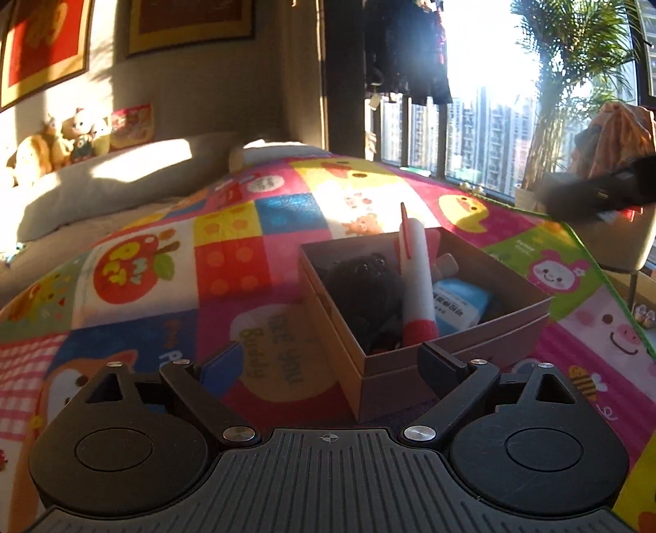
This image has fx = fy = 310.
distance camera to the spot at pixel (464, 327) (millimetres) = 234
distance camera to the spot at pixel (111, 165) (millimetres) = 1030
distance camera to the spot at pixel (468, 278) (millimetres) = 332
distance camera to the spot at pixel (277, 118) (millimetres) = 1319
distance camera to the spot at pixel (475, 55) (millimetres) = 1746
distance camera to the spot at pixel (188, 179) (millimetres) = 1159
